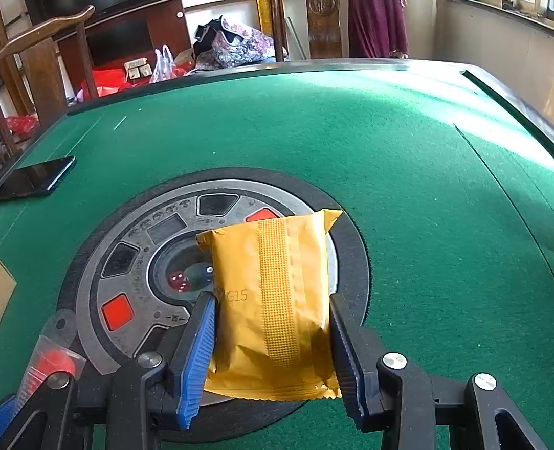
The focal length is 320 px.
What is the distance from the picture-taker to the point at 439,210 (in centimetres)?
21.9

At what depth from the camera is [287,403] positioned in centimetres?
13.7

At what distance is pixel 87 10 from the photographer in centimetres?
66.5

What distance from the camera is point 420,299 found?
0.555 ft

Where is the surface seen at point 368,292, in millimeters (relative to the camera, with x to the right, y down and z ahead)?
(54, 40, 178)

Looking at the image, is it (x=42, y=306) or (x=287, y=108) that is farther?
(x=287, y=108)

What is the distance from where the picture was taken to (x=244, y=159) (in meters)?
0.295

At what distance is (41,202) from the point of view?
297 millimetres

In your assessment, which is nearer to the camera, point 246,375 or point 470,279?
point 246,375

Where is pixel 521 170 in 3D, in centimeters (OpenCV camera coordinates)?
(24.7, -5.5, 24.4)

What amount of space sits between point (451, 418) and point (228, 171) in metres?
0.257

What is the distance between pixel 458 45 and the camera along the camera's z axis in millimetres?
1310

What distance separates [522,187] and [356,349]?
0.852 ft

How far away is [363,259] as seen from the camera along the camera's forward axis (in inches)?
7.71

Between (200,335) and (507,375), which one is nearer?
(200,335)

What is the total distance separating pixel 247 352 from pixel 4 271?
0.241m

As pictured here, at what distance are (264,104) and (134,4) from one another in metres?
1.888
